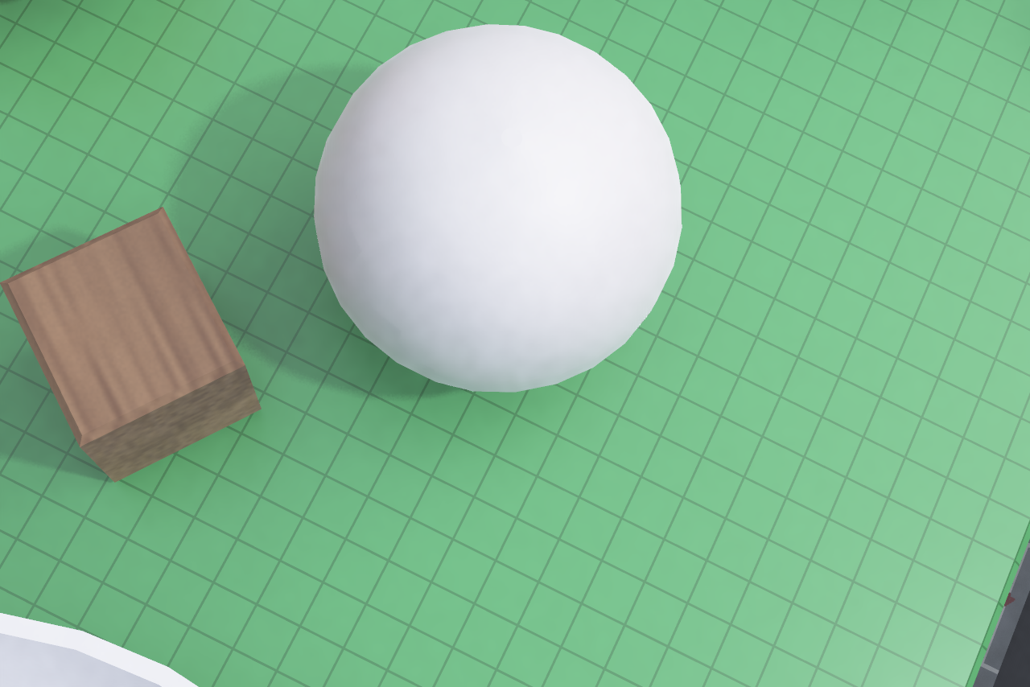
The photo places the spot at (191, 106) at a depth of 31.4 cm.
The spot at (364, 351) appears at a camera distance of 30.3 cm.
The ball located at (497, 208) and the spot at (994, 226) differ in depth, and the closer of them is the ball located at (497, 208).
